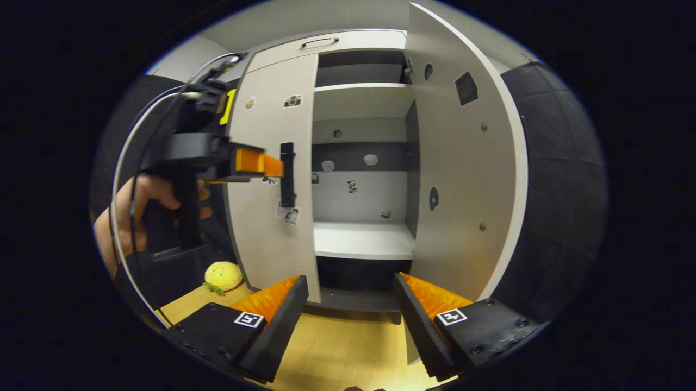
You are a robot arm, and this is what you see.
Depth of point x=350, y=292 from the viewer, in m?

Depth: 0.488 m.

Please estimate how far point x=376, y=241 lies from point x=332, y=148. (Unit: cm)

Estimated: 40.6 cm.

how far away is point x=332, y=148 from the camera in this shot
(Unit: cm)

The camera is 61.5 cm from point x=332, y=148.

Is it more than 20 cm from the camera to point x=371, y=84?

Yes.

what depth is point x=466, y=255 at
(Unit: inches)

Its depth is about 5.4 in.

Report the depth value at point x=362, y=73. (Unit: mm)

About 457 mm.

